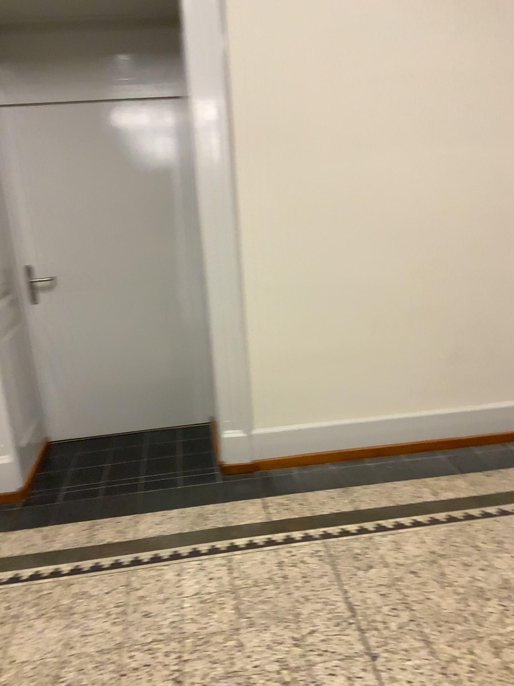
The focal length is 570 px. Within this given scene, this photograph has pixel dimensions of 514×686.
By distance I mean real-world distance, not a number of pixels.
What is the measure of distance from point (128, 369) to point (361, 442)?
1.48m

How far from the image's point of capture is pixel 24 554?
8.04 ft

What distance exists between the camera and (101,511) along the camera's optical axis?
2.73 m

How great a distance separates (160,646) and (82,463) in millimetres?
1491

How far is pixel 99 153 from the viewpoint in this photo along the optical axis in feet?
10.4

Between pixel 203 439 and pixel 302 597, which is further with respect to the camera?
pixel 203 439

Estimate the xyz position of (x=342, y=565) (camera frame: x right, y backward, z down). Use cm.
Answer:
(35, -226, 92)

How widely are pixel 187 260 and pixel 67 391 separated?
112 cm

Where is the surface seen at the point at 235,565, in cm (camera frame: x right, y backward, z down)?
(-8, -230, 93)

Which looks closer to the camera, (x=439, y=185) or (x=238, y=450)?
(x=439, y=185)

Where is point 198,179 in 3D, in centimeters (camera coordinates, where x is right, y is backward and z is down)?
(-27, -262, -72)

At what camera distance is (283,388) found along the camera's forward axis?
3.00 metres

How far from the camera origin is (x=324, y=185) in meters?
2.76

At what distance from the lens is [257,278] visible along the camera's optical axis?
284 cm

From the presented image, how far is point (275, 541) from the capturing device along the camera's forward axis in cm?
244

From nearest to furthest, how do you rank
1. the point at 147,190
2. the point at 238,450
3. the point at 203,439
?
the point at 238,450, the point at 147,190, the point at 203,439

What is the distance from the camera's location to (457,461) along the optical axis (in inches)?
118

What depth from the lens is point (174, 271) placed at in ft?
11.1

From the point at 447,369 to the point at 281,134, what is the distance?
1526 mm

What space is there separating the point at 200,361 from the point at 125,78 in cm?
161

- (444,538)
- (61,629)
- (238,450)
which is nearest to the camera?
(61,629)

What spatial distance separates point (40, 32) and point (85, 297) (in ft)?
4.67

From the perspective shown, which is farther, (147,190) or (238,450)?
(147,190)
